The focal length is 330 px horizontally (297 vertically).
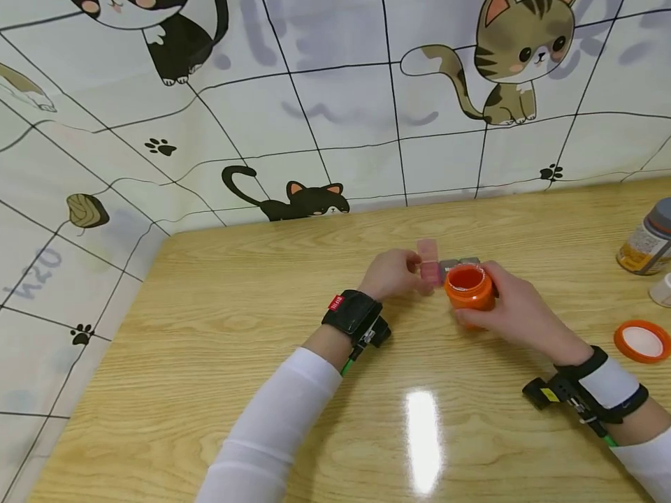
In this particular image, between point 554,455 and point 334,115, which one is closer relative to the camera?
point 554,455

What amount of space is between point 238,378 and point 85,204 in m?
0.367

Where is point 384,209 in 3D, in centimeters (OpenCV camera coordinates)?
(9.2, -8.6, 60.3)

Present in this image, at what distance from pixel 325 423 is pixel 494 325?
0.769 feet

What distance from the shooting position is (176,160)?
1.647 ft

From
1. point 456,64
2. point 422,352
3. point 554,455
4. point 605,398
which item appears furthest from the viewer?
point 422,352

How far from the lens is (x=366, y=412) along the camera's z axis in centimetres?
39.0

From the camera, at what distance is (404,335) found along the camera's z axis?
43.9 centimetres

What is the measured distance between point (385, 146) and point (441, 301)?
26.2cm

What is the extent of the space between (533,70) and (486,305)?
30.7 cm

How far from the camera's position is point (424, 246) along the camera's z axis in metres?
0.468

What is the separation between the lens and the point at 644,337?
0.342 meters

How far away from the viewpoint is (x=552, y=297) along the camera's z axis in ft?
1.348

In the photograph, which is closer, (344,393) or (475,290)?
(475,290)

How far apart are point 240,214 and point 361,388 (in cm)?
41.5

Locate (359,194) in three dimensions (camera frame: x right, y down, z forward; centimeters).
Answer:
(4.3, -10.9, 56.7)

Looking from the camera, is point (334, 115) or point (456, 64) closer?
point (456, 64)

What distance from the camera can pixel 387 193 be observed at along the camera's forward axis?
21.95 inches

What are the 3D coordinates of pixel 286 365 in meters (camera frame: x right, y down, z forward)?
(-0.049, 0.128, 0.342)

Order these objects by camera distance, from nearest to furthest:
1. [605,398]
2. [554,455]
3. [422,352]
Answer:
[605,398], [554,455], [422,352]

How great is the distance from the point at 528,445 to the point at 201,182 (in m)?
0.589

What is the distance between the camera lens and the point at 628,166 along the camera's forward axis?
45.8cm

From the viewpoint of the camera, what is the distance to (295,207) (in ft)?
2.026
